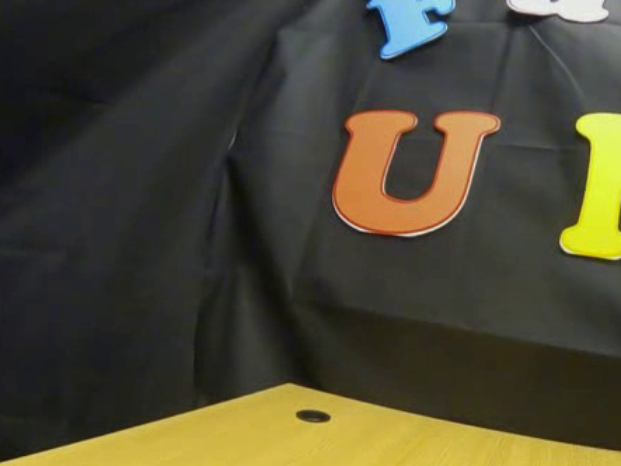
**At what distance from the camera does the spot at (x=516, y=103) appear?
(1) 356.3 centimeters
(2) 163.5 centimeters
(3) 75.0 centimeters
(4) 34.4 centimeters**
3

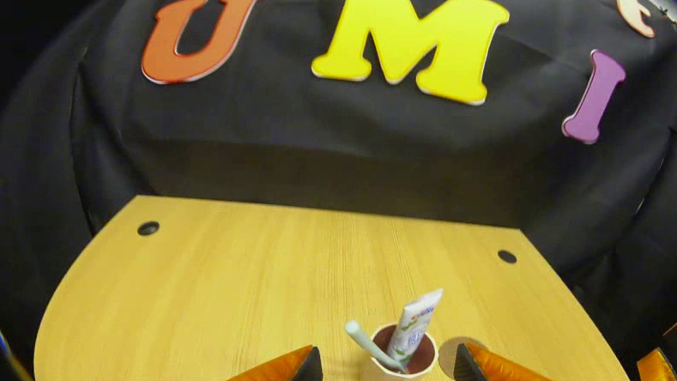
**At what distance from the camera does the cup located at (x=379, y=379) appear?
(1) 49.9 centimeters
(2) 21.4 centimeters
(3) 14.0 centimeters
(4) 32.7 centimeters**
2

